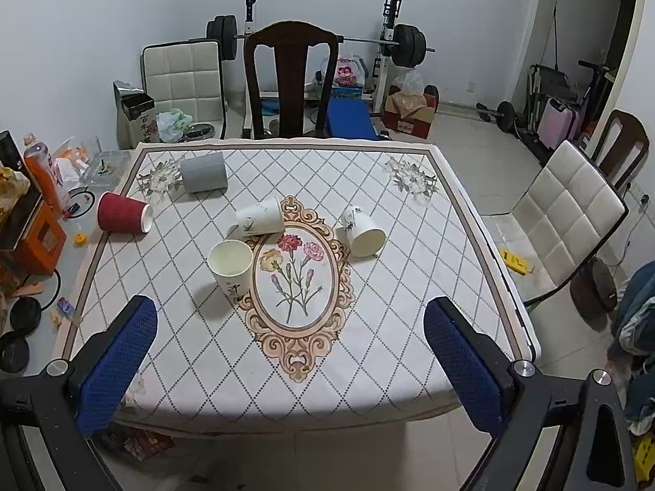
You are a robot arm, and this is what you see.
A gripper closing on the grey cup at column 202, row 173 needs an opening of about 4in.
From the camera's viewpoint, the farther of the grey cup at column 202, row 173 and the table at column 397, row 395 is the grey cup.
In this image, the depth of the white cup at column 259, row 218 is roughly 25in.
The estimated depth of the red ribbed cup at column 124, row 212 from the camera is 24in.
